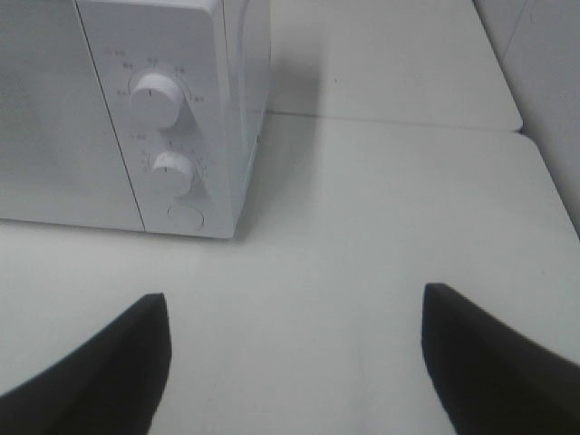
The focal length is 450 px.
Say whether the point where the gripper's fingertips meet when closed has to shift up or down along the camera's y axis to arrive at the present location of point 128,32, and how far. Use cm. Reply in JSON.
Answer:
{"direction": "up", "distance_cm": 14.7}

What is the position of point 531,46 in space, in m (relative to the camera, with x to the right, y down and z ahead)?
(0.350, -0.224, 0.664)

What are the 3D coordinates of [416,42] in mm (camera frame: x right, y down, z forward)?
(220, -277, 795)

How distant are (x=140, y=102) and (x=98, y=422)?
0.290 meters

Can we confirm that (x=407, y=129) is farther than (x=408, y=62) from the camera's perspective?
No

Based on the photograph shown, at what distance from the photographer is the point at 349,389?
381 mm

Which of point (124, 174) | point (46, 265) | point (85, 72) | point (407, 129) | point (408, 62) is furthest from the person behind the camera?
point (408, 62)

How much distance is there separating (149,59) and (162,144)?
0.251 feet

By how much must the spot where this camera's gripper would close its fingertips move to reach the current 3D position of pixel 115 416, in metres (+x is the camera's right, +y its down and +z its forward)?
(-0.033, 0.009, -0.035)

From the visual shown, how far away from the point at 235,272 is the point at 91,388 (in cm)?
38.4

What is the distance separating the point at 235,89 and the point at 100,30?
0.383 feet

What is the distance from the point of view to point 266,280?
17.77 inches

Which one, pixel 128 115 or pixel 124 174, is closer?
pixel 128 115

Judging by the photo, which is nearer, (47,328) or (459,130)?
(47,328)

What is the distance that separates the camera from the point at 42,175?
16.64 inches

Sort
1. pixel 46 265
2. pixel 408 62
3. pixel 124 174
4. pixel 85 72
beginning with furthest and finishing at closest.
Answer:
1. pixel 408 62
2. pixel 46 265
3. pixel 124 174
4. pixel 85 72

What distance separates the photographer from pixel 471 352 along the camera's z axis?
93 millimetres

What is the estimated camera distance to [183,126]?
365 mm

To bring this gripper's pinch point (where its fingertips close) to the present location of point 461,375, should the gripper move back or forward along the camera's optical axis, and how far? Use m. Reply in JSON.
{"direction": "back", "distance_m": 0.022}

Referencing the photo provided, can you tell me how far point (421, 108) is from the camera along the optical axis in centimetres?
66.2

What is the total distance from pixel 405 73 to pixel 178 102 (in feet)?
1.596

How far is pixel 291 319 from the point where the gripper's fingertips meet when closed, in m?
0.313

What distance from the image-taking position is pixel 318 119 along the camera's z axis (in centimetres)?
63.7

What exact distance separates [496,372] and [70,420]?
0.072 m

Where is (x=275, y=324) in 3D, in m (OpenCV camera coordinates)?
(-0.014, 0.114, 0.419)

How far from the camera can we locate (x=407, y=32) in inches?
32.26

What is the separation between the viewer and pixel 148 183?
0.415 metres
